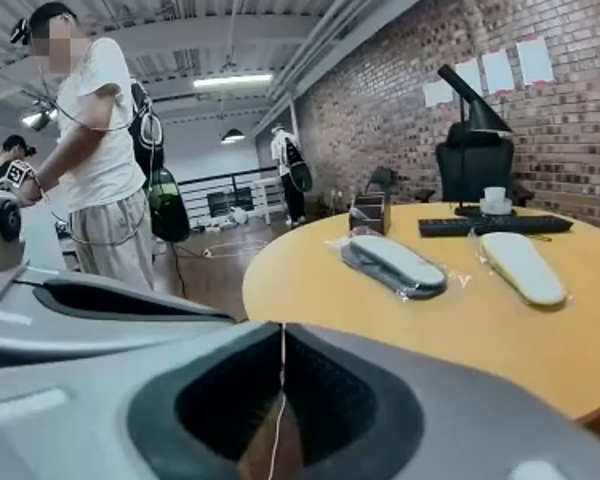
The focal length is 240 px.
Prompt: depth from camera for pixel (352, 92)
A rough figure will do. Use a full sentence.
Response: The estimated depth of pixel (352, 92) from the camera is 284 centimeters.

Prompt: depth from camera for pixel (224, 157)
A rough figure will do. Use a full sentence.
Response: The estimated depth of pixel (224, 157) from the camera is 467 centimeters.

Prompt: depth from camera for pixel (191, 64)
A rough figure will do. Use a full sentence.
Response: The estimated depth of pixel (191, 64) from the camera is 310 centimeters.

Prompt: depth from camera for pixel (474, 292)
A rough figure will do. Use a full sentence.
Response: The estimated depth of pixel (474, 292) from the camera is 37 centimeters.

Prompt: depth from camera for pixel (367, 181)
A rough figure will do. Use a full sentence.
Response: The estimated depth of pixel (367, 181) from the camera is 315 centimeters.

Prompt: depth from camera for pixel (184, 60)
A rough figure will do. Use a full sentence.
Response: The estimated depth of pixel (184, 60) from the camera is 288 centimeters.

